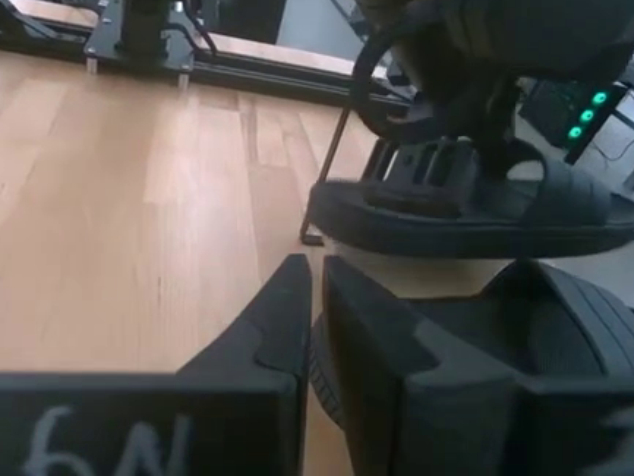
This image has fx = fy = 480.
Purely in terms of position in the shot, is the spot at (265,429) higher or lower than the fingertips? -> The spot at (265,429) is lower in the shot.
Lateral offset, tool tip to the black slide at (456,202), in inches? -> Best guess: 3.1 inches to the right.
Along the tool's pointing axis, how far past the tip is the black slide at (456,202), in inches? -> Close to 4.8 inches.
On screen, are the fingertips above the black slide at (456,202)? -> No.
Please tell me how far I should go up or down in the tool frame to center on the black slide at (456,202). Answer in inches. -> Shift 0.8 inches down.
